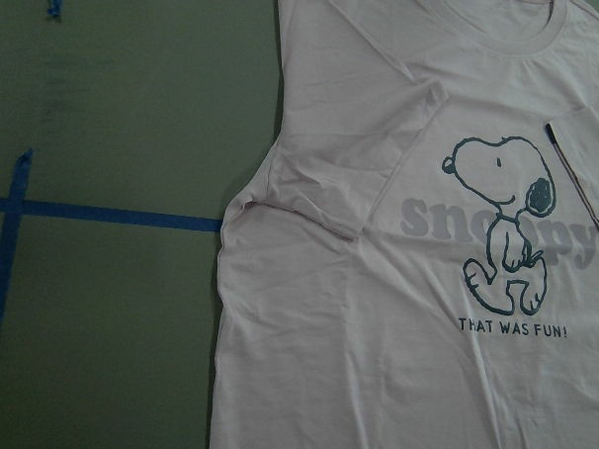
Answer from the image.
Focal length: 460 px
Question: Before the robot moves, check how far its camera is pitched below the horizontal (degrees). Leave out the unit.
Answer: 70

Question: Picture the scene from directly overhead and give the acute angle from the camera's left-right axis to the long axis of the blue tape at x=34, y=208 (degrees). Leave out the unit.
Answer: 2

